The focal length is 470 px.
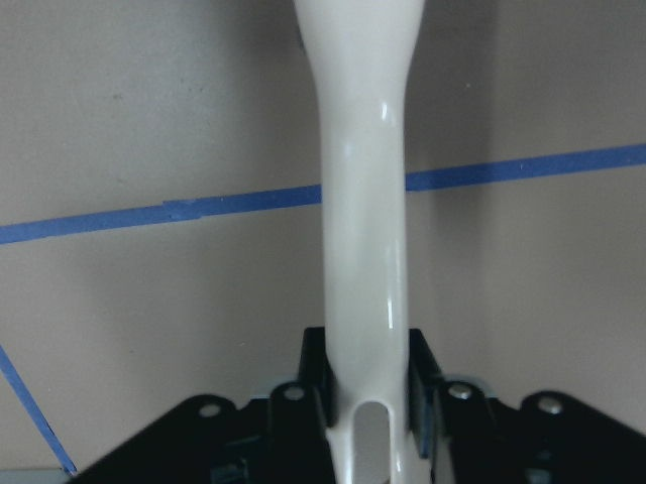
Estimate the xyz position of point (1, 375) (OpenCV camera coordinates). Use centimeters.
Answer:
(-21.2, 8.7, 30.1)

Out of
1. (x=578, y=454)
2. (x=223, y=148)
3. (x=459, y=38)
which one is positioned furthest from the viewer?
(x=223, y=148)

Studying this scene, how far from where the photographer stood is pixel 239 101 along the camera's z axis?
21.1 cm

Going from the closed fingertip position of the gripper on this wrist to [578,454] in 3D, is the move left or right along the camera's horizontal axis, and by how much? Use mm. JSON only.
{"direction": "right", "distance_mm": 37}

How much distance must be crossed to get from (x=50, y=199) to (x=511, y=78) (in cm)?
22.7

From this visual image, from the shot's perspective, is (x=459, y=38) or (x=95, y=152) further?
(x=95, y=152)

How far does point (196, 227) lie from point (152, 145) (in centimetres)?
4.5

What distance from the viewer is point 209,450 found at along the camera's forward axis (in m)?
0.10

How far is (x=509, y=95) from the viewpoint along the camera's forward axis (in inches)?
8.02

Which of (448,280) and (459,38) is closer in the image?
(459,38)

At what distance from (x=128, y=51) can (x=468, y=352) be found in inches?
9.13

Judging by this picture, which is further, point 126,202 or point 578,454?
point 126,202

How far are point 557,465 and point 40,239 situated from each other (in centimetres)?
25.8

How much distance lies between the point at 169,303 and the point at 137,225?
0.162 feet

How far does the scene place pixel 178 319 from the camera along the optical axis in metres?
0.27

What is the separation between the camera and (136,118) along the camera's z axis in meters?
0.22

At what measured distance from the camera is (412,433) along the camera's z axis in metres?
0.14

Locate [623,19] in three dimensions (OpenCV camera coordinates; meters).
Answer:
(0.117, -0.089, 0.188)

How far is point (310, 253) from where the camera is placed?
0.807 feet

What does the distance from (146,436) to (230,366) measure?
195 millimetres

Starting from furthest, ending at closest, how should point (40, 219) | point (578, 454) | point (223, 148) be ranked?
point (40, 219) > point (223, 148) > point (578, 454)

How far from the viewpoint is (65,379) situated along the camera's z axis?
30.0 cm

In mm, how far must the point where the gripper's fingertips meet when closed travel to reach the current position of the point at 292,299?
107

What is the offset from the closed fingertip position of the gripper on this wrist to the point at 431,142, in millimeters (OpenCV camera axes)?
(34, -83, 56)

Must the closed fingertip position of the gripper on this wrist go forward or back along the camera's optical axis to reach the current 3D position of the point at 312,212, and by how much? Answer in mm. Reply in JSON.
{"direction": "forward", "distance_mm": 76}

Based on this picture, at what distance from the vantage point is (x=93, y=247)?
251 millimetres

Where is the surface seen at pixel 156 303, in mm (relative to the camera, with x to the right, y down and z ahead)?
(-98, 35, 267)
